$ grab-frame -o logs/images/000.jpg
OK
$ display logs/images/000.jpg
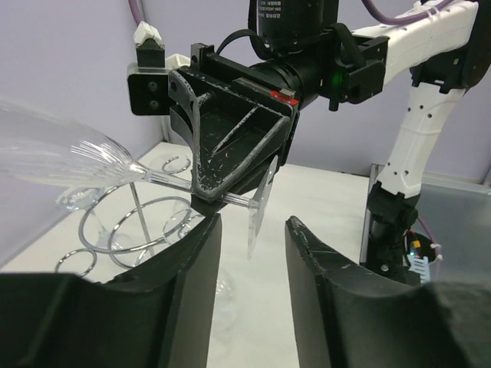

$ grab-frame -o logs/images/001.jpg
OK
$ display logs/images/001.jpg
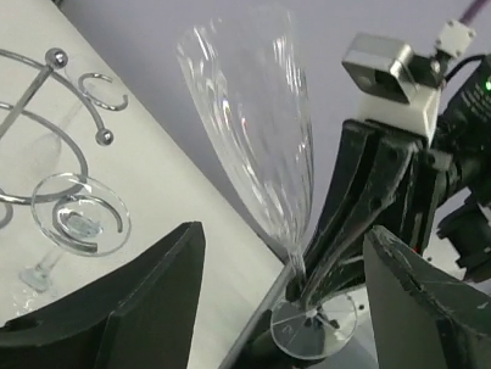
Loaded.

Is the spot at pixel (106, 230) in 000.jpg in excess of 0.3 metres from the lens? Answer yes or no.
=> yes
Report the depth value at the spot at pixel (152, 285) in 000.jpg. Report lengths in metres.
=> about 0.07 metres
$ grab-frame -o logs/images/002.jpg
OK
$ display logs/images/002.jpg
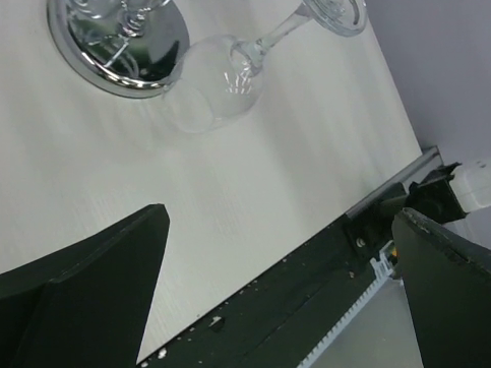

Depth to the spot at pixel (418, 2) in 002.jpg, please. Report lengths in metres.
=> about 0.76 metres
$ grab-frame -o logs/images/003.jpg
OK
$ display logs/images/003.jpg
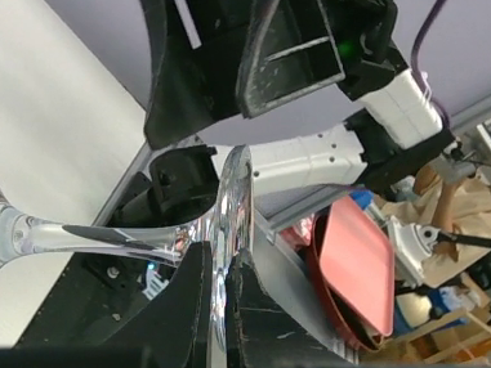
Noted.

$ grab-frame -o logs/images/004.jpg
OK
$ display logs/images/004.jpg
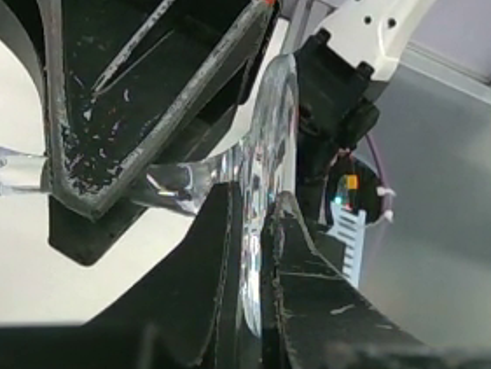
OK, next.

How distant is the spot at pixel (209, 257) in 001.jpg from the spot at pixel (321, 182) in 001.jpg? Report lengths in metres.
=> about 0.26 metres
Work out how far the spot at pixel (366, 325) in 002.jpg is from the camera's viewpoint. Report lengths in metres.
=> about 0.57 metres
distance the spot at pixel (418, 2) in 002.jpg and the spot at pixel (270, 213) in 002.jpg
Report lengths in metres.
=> about 0.57 metres
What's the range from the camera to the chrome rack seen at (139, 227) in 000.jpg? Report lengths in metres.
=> about 0.71 metres
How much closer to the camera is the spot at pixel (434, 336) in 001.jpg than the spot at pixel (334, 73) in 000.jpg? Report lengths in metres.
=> 0.21 metres
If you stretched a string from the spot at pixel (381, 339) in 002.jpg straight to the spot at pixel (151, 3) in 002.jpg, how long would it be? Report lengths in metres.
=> about 0.55 metres
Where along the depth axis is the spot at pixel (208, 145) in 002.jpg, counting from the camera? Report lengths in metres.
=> about 0.46 metres
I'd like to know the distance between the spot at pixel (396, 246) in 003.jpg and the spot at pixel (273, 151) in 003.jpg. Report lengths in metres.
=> about 0.98 metres
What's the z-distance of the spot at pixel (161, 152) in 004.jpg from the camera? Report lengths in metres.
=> about 0.19 metres
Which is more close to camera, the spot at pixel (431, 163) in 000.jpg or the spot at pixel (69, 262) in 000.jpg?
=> the spot at pixel (69, 262) in 000.jpg
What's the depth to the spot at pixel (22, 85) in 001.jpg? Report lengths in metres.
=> about 0.74 metres
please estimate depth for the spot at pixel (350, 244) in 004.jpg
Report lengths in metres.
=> about 0.64 metres
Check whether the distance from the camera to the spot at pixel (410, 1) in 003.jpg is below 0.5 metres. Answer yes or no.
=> no
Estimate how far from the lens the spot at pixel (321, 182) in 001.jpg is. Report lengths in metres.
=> about 0.90 metres
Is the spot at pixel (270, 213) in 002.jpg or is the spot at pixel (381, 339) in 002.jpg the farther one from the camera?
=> the spot at pixel (381, 339) in 002.jpg
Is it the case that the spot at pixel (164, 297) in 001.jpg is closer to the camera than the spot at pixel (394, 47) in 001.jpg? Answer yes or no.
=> yes
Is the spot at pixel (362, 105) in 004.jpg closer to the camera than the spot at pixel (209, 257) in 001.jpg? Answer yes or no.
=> yes
